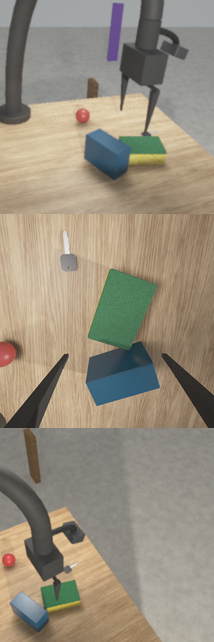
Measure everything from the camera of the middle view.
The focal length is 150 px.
| Own-frame vertical fingertip shift toward the key | up |
| the block at 121,374 alignment move from the gripper axis | 0.4 in to the right, then 1.7 in down |
| the block at 121,374 forward distance from tips along the approach axis | 1.2 in |
| the key left or right of hand | left |
| gripper advance needed to reach the key | 3.5 in |
